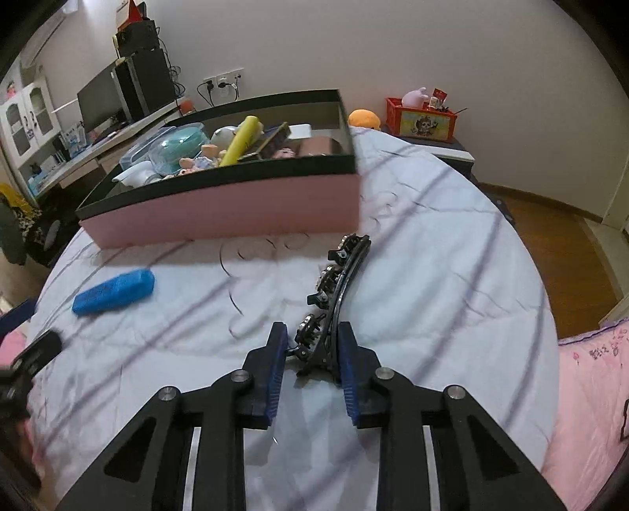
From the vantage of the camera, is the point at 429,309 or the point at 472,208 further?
the point at 472,208

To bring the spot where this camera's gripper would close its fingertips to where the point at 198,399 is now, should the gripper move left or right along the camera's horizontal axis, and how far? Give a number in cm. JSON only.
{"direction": "left", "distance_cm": 3.9}

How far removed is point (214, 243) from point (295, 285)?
0.08 metres

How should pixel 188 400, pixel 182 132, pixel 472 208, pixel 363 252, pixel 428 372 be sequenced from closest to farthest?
pixel 188 400, pixel 428 372, pixel 363 252, pixel 472 208, pixel 182 132

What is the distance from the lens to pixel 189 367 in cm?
11.6

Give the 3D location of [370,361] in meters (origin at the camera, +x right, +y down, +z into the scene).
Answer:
(0.024, 0.036, 0.088)

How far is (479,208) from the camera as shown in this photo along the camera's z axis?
17.0 cm

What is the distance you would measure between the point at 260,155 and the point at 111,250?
18.6 centimetres

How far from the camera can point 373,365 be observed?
0.279ft

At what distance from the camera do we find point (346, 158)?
0.13 m

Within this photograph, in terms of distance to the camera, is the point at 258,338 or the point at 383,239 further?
the point at 383,239

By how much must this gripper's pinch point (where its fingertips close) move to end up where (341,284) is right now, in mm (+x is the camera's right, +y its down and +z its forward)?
(16, -28, 1)

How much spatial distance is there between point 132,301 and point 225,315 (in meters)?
0.09

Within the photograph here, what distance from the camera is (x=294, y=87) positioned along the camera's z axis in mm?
989

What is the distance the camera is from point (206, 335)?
128mm

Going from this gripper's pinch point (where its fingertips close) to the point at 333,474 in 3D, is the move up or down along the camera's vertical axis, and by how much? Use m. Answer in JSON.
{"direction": "down", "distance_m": 0.053}

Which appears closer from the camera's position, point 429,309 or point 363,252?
point 429,309

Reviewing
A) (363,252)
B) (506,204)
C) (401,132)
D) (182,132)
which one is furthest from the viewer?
(506,204)

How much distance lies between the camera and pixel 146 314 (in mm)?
141

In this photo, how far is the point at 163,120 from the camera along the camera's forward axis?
86.9 cm

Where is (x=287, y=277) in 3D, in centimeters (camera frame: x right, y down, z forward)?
(-1.4, 0.5, 14.8)

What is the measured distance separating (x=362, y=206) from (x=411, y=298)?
0.09 meters

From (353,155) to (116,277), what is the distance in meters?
0.19

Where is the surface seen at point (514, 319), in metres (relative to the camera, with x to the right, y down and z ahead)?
(0.126, 0.031, 0.107)

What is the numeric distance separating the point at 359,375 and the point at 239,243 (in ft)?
0.42

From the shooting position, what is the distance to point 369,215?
0.17 meters

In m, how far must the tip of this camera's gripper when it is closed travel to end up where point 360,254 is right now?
0.06
